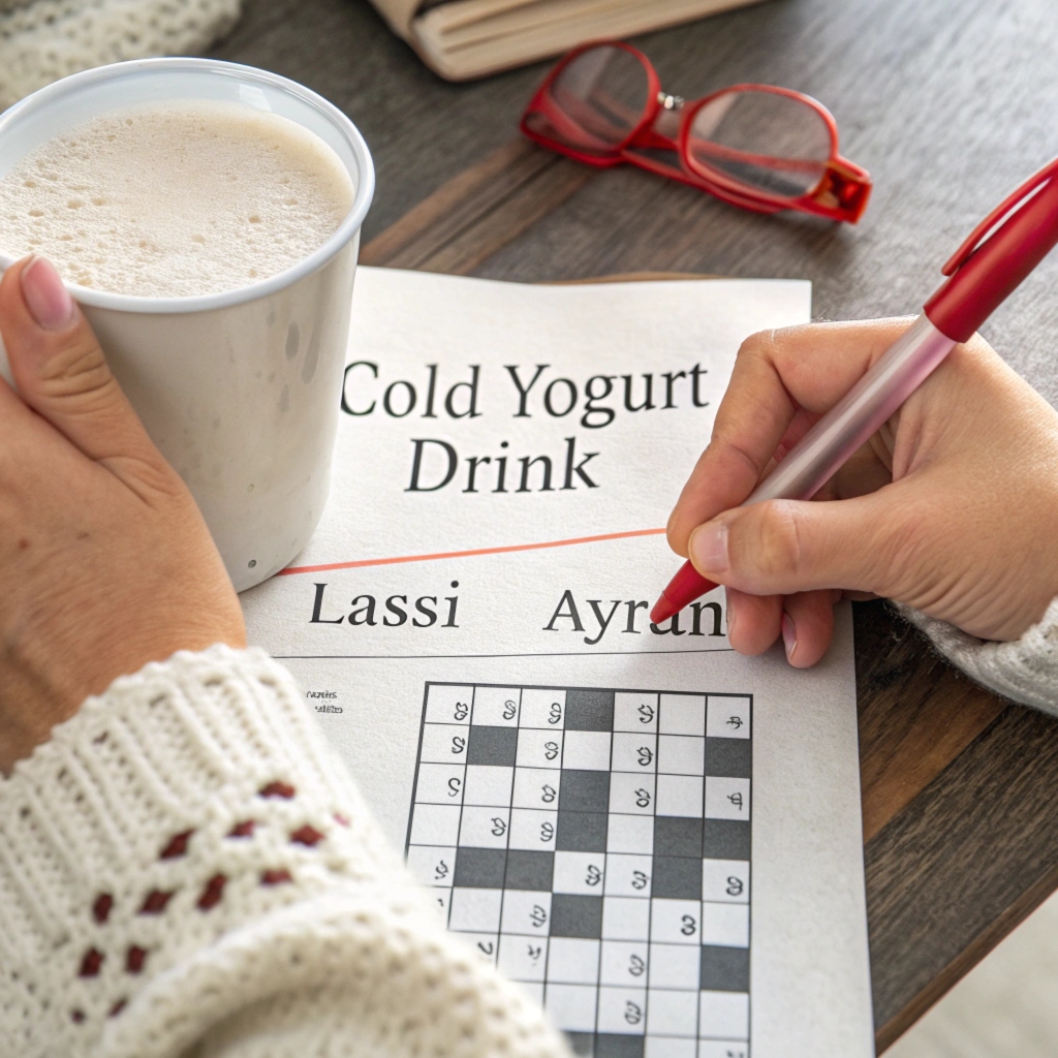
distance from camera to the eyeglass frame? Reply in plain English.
The eyeglass frame sits 23.6 in from the camera.

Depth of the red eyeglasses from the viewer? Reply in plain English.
From where the picture was taken, the red eyeglasses are about 24.3 in away.

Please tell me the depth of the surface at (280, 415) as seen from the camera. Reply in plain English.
By my estimate, the surface at (280, 415) is 18.0 in from the camera.

